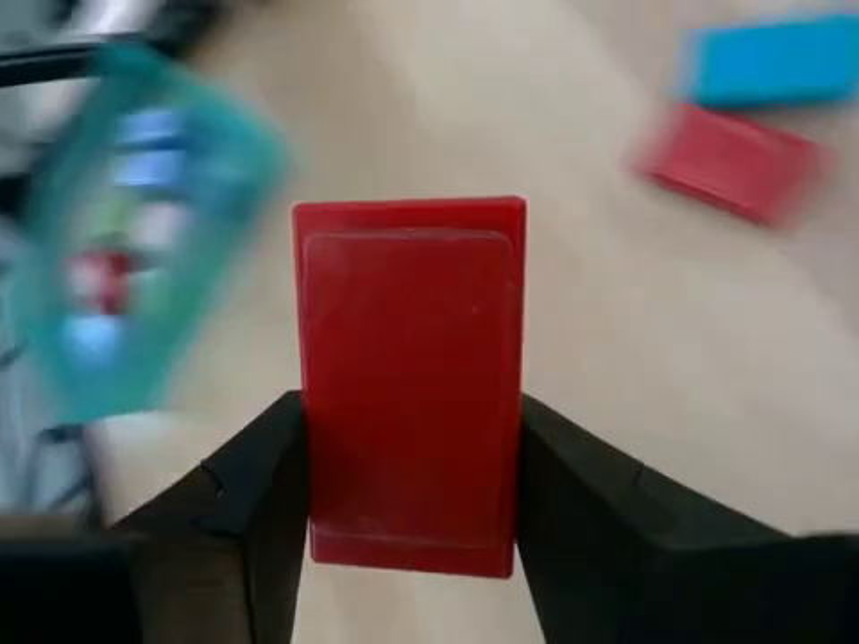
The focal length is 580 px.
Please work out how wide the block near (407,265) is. 32 mm.
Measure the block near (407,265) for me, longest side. 58 mm.
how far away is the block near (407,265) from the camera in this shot 85 mm.
